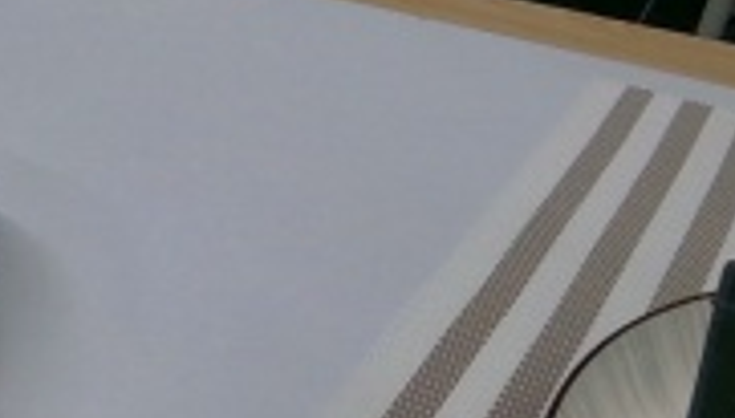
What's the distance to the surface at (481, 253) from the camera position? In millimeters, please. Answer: 301
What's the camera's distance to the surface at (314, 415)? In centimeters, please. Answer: 24
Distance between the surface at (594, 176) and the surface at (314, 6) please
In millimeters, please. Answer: 189
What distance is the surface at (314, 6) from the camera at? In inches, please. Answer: 18
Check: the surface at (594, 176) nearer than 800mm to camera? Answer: yep
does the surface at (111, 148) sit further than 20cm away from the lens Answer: yep
